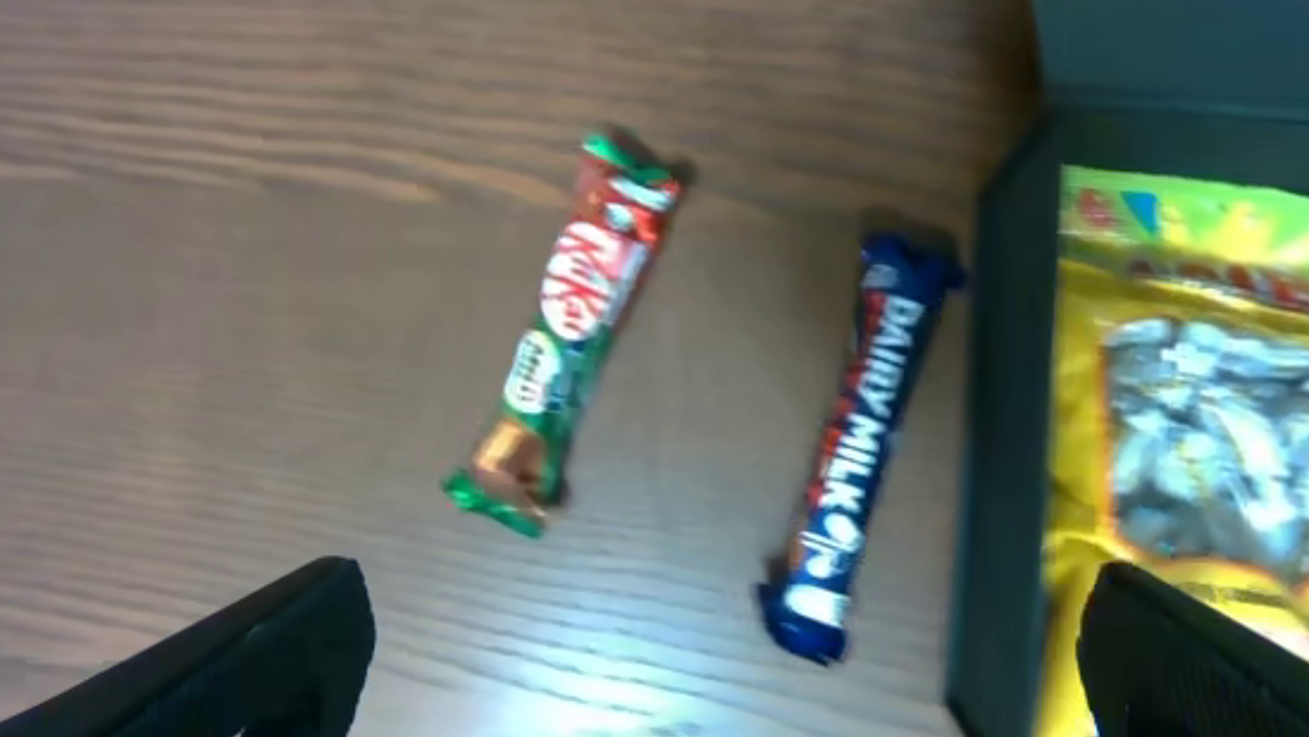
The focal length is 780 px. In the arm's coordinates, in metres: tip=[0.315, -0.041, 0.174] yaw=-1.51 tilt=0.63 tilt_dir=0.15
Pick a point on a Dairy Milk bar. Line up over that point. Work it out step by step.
Dairy Milk bar: pixel (861, 447)
Where the gripper would land: (750, 511)
Error right in the image: about 0.037 m
Error up in the image: about 0.023 m
Image right, in the arm's axes = (cos(yaw), sin(yaw)) = (cos(-1.51), sin(-1.51)) = (0.061, -0.998)
Image up, in the arm's axes = (-sin(yaw), cos(yaw)) = (0.998, 0.061)
Move = error right * image right + error up * image up = 0.037 * (0.061, -0.998) + 0.023 * (0.998, 0.061) = (0.025, -0.036) m
Target = tip + move = (0.315, -0.041) + (0.025, -0.036) = (0.340, -0.077) m
Distance to move = sqrt(0.025^2 + (-0.036)^2) = 0.044 m
Lined up before moving (within 0.02 m)? 0.044 >= 0.02, so no
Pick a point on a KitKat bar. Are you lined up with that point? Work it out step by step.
KitKat bar: pixel (566, 332)
Where the gripper would land: (750, 511)
Error right in the image: about -0.062 m
Error up in the image: about 0.061 m
Image right, in the arm's axes = (cos(yaw), sin(yaw)) = (cos(-1.51), sin(-1.51)) = (0.061, -0.998)
Image up, in the arm's axes = (-sin(yaw), cos(yaw)) = (0.998, 0.061)
Move = error right * image right + error up * image up = -0.062 * (0.061, -0.998) + 0.061 * (0.998, 0.061) = (0.057, 0.066) m
Target = tip + move = (0.315, -0.041) + (0.057, 0.066) = (0.372, 0.025) m
Distance to move = sqrt(0.057^2 + 0.066^2) = 0.087 m
Lined up (within 0.02 m)? 0.087 >= 0.02, so no
